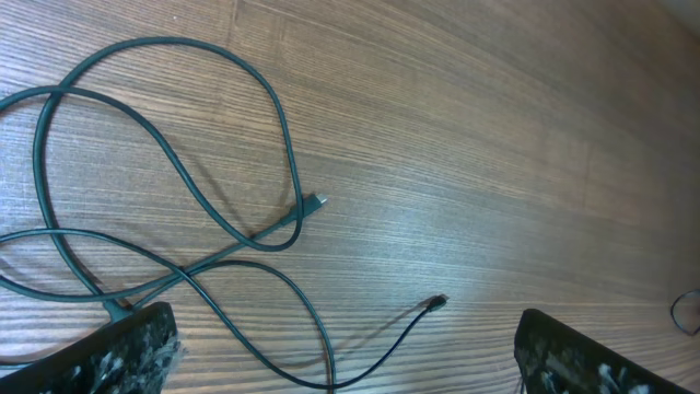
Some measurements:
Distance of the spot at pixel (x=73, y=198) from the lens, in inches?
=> I'd say 8.3 inches.
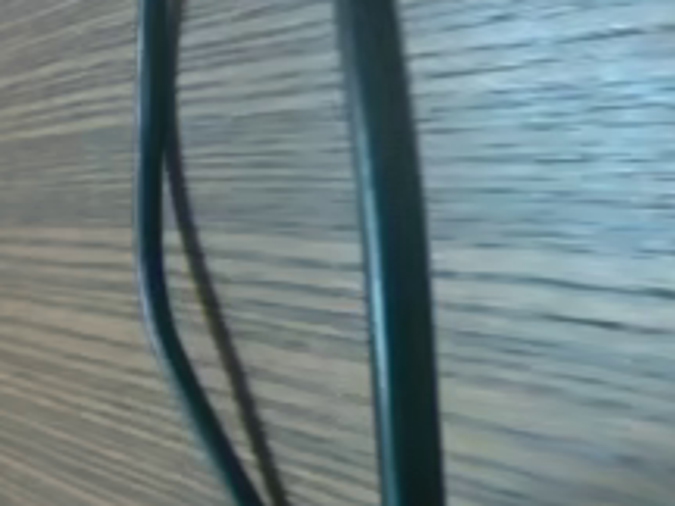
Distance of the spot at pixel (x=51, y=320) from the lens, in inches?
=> I'd say 6.6 inches.
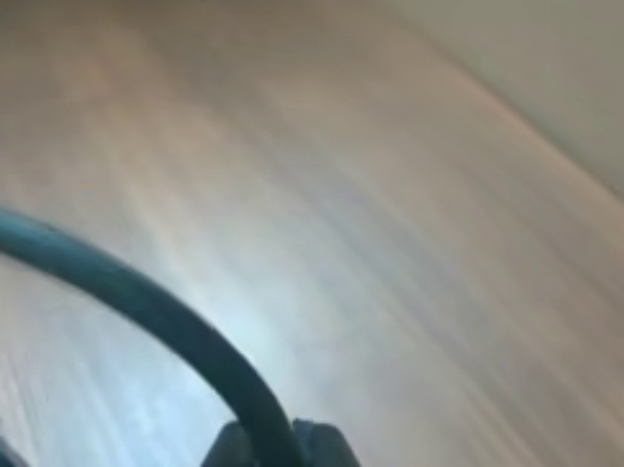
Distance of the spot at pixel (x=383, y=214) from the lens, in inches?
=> I'd say 28.2 inches.
